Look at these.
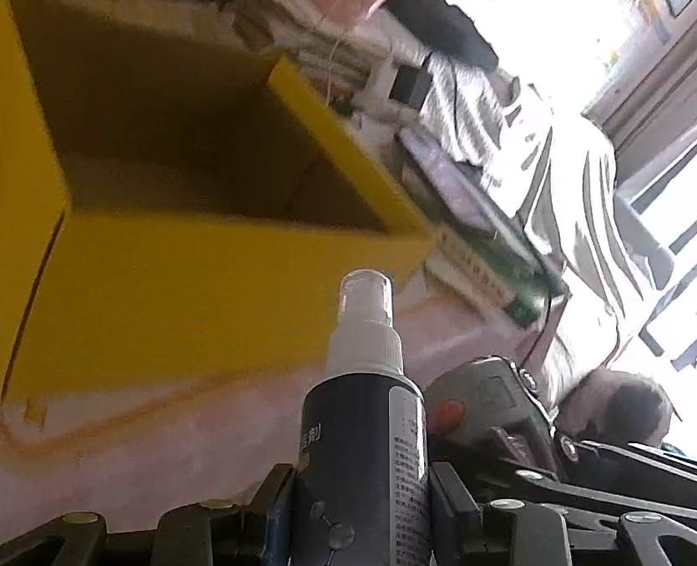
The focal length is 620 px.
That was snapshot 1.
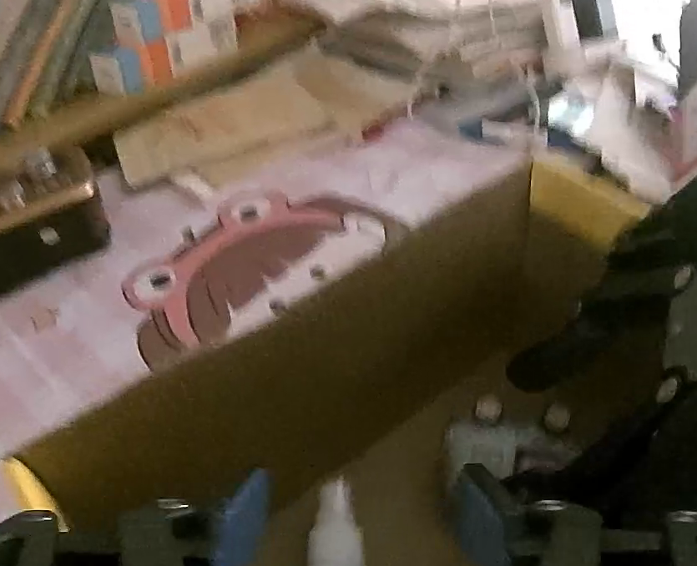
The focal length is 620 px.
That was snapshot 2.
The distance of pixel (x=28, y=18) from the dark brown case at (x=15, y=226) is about 0.244 m.
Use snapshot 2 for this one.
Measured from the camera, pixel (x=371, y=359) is 0.251 m away.
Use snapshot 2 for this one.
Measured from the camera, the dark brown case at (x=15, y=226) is 0.372 m away.
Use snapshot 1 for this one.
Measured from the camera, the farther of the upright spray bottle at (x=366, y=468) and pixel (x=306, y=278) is pixel (x=306, y=278).
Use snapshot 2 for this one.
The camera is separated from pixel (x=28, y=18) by 0.482 m.
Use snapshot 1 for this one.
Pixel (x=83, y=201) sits 0.407 m from the camera.
